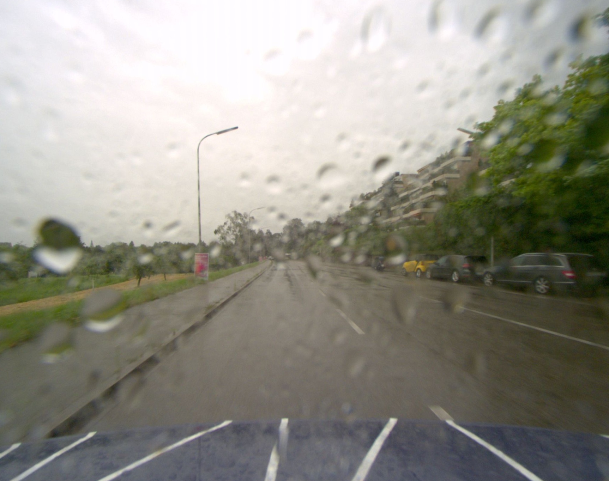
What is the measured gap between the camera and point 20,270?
18.1 metres

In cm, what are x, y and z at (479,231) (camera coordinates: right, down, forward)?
(1078, -47, 2067)

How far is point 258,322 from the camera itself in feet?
25.8

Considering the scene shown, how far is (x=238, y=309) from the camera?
10059mm

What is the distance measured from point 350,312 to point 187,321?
437 centimetres

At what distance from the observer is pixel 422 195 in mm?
56714

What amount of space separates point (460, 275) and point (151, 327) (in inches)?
577

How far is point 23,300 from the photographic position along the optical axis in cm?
3287

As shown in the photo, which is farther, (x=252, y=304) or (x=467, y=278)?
(x=467, y=278)

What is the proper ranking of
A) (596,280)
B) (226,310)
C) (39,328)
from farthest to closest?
(596,280) → (226,310) → (39,328)

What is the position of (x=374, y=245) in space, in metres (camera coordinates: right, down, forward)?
(7.98, 0.68, 37.94)

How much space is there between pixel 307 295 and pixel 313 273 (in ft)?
52.7

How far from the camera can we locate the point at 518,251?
1928cm

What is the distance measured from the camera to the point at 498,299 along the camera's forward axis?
36.2ft

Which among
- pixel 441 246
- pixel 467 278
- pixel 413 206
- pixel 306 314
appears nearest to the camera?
pixel 306 314

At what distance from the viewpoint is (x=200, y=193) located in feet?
60.7

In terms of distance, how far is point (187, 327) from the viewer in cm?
705

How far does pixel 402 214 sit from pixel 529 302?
53179mm

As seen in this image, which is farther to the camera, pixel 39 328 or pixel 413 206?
pixel 413 206

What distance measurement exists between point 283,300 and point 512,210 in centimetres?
1526

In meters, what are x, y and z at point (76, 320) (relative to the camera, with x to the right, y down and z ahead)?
(-5.05, 1.76, 6.72)

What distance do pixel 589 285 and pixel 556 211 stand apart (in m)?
7.63

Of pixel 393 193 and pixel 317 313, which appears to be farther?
pixel 393 193
